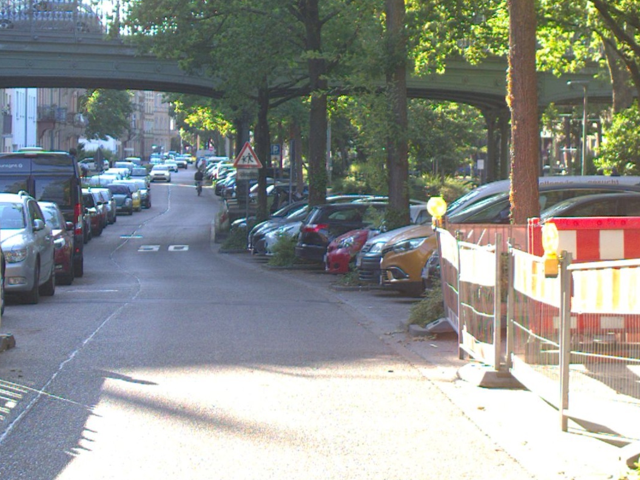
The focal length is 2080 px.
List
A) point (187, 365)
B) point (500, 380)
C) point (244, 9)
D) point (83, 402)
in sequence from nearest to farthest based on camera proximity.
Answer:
1. point (83, 402)
2. point (500, 380)
3. point (187, 365)
4. point (244, 9)

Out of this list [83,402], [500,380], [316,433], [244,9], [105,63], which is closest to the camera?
[316,433]

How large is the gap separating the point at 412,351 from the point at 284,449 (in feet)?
24.4

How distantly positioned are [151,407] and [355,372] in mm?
3268

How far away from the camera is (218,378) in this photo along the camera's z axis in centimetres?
1540

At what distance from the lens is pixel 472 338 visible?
20.2 metres

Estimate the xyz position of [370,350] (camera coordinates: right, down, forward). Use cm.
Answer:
(45, 98, 1870)

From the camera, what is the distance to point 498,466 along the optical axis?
11111 millimetres

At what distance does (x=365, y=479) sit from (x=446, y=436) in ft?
6.08

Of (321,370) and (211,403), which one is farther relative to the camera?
(321,370)

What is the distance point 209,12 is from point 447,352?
105 feet

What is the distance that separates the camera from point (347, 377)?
15870 mm

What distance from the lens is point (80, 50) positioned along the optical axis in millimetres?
64454

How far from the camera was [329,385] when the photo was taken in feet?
49.6

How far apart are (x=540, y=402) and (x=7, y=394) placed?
3.60 m

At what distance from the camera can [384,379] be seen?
15.7 metres

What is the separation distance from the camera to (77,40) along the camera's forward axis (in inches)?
2521

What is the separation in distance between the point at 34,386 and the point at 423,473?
4.47m

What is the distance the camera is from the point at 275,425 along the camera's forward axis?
12647 mm

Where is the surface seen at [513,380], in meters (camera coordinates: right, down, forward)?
(1.40, 1.01, 15.15)

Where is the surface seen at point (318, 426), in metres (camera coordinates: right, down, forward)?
(-0.01, 1.13, 12.71)

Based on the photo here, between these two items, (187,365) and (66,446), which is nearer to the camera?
(66,446)

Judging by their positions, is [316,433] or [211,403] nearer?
[316,433]
